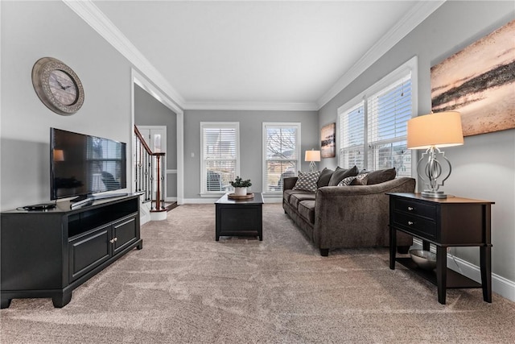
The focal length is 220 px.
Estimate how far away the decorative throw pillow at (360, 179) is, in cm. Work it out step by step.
Edges: (350, 184), (367, 184)
True size ≈ 20.2 cm
Size in the image = 367 − 350 = 17 px
Depth = focal length × true size ÷ size in the image = 220 × 20.2 ÷ 17 = 261.4 cm
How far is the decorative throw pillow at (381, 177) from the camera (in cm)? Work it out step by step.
Edges: (367, 179), (396, 173)
True size ≈ 35.6 cm
Size in the image = √((396 − 367)² + (179 − 173)²) = 30 px
Depth = focal length × true size ÷ size in the image = 220 × 35.6 ÷ 30 = 261.1 cm
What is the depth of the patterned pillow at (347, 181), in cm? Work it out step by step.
Edges: (338, 183), (357, 176)
True size ≈ 25.8 cm
Size in the image = √((357 − 338)² + (183 − 176)²) = 20 px
Depth = focal length × true size ÷ size in the image = 220 × 25.8 ÷ 20 = 283.8 cm
